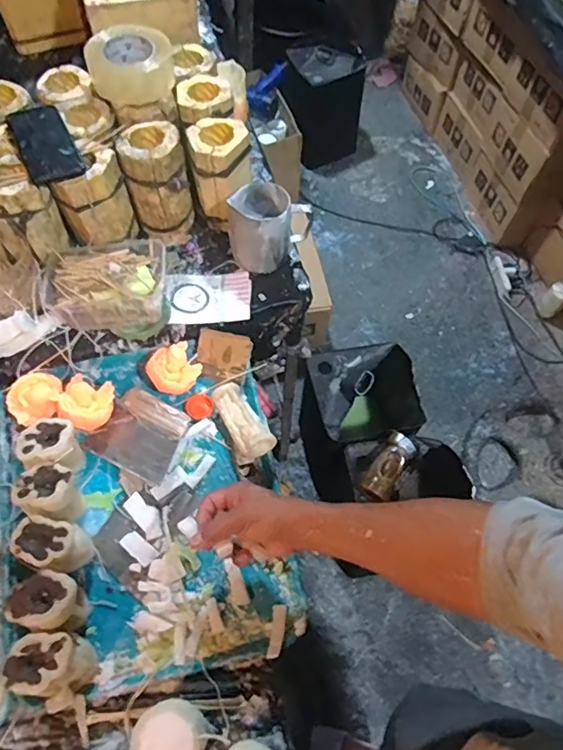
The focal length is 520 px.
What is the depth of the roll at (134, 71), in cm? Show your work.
Opposite edges: (86, 66), (173, 66)
Real size parallel to the image plane: about 13.5 cm
Apparent size = 173 - 86 = 87 px
Distance = focal length * real size / apparent size = 520 * 13.5 / 87 = 80.7 cm
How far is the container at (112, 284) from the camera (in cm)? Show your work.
Opposite edges: (39, 290), (166, 290)
Real size parallel to the image plane: about 18.5 cm
Apparent size = 166 - 39 = 127 px
Distance = focal length * real size / apparent size = 520 * 18.5 / 127 = 75.7 cm
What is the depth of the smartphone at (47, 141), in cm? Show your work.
Opposite edges: (27, 109), (62, 181)
Real size parallel to the image plane: about 11.4 cm
Apparent size = sqrt((62 - 27)^2 + (181 - 109)^2) = 80 px
Distance = focal length * real size / apparent size = 520 * 11.4 / 80 = 74.1 cm
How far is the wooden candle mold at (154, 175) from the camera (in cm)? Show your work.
Opposite edges: (142, 122), (173, 244)
Real size parallel to the image plane: about 19.8 cm
Apparent size = sqrt((173 - 142)^2 + (244 - 122)^2) = 126 px
Distance = focal length * real size / apparent size = 520 * 19.8 / 126 = 81.7 cm
